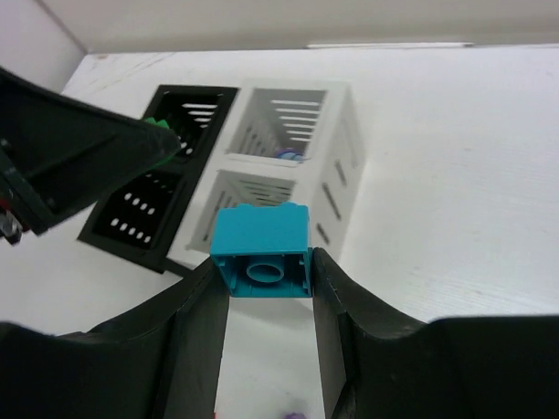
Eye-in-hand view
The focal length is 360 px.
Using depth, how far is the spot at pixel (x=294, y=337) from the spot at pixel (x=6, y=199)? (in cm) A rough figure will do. It comes to 29 centimetres.
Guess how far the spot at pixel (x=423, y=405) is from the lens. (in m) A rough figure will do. That's 0.04 metres.
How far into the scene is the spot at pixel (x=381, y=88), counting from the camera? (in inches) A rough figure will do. The camera is 18 inches from the spot at pixel (x=381, y=88).
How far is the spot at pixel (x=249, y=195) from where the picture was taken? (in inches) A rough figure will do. The camera is 14 inches from the spot at pixel (x=249, y=195).
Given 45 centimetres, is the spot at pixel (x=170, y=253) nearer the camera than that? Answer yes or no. Yes
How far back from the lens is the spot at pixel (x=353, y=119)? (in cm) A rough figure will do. About 35 centimetres from the camera.
